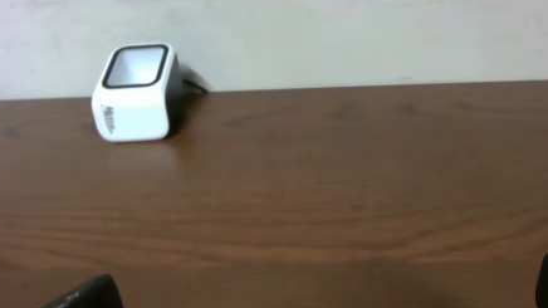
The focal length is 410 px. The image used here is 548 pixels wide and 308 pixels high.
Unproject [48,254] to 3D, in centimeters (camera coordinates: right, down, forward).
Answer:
(-18.7, 8.4, 36.2)

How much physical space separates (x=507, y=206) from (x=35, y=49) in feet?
2.16

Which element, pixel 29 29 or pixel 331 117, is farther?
pixel 29 29

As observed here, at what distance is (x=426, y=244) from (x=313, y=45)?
1.147ft

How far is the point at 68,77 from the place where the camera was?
65.2cm

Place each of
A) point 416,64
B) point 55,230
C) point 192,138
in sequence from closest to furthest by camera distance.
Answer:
point 55,230, point 192,138, point 416,64

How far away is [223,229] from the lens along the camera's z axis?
1.186 ft

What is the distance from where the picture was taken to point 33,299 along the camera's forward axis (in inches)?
12.66

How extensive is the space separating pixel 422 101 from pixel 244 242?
328 mm

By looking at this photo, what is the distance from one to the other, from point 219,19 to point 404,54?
0.863 ft

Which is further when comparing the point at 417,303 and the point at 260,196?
the point at 260,196

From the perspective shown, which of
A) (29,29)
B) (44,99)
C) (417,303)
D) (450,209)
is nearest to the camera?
(417,303)

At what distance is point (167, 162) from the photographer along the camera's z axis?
469 millimetres

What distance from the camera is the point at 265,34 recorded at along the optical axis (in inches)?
22.62

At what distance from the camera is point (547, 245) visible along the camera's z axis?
29.6 cm

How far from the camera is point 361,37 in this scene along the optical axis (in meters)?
0.56

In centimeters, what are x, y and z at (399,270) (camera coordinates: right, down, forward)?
(9.4, 8.8, 29.7)

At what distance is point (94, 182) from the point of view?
451mm

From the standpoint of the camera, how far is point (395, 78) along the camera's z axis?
584 millimetres

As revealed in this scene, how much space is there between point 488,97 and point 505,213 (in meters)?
0.25

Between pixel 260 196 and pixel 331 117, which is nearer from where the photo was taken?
pixel 260 196

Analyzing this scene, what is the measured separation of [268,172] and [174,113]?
0.18 m

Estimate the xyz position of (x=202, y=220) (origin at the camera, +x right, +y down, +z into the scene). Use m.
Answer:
(-0.062, 0.060, 0.375)
